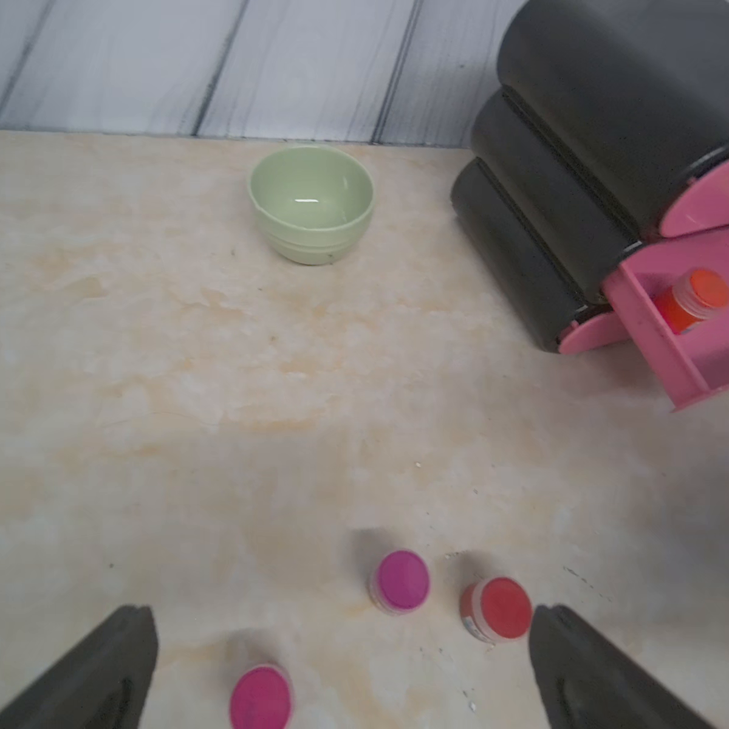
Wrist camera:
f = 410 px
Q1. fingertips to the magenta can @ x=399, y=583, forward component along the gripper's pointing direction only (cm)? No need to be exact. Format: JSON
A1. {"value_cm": 10}

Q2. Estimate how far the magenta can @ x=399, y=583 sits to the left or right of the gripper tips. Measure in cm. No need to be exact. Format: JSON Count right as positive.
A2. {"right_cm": 4}

